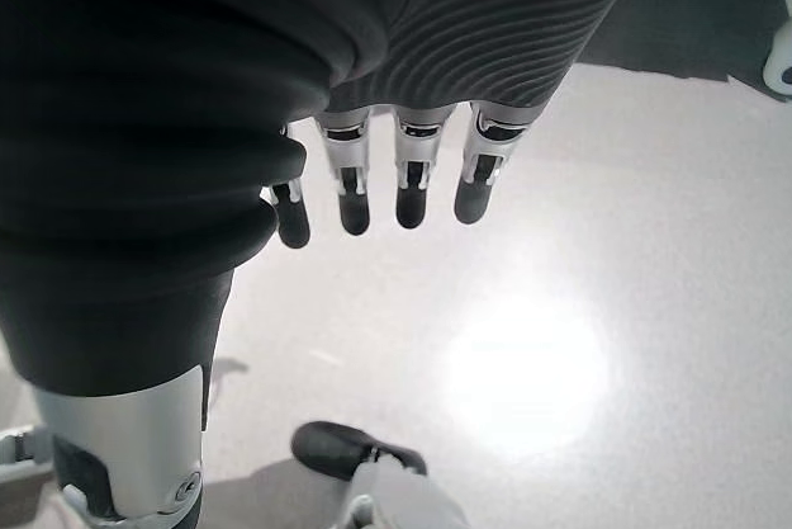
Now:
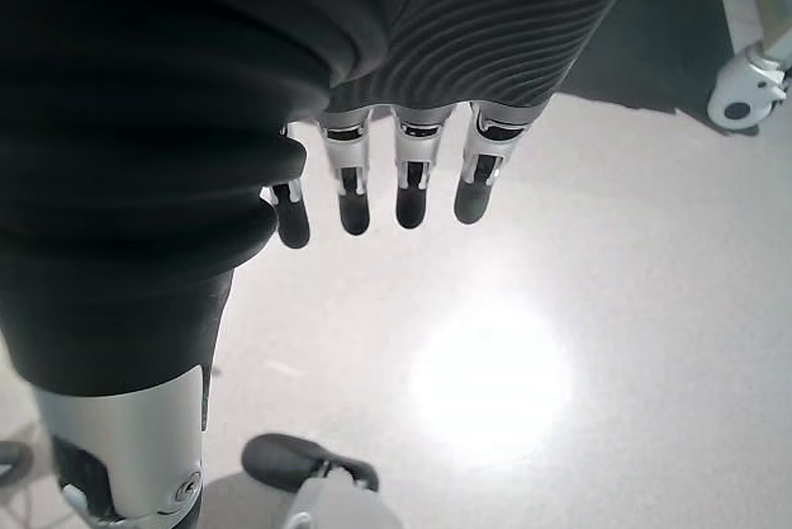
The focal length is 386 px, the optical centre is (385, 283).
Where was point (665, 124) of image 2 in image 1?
[718, 93]
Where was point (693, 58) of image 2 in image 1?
[745, 22]
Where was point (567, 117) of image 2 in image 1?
[608, 90]
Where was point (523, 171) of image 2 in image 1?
[562, 149]
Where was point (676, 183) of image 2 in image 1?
[732, 154]
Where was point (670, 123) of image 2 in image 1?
[723, 92]
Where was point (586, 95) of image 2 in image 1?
[630, 67]
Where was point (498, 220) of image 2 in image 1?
[536, 201]
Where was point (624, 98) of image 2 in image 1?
[671, 67]
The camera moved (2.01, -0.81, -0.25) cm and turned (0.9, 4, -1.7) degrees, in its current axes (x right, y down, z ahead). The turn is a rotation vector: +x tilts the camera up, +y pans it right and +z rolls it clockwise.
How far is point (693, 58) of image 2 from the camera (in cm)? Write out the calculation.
Match in image 1: (745, 22)
Lens distortion: small
Without the rotation = (745, 22) rotated by (-0.9, -4, 1.7) degrees = (701, 55)
Shift in x = 701 - 693 = 8 px, too small to triangulate
Estimated depth ~ 66.2 cm
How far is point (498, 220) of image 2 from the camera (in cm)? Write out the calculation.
Match in image 1: (536, 201)
Lens distortion: small
Without the rotation = (536, 201) rotated by (-0.9, -4, 1.7) degrees = (507, 213)
Shift in x = 507 - 498 = 9 px, too small to triangulate
Estimated depth ~ 60.9 cm
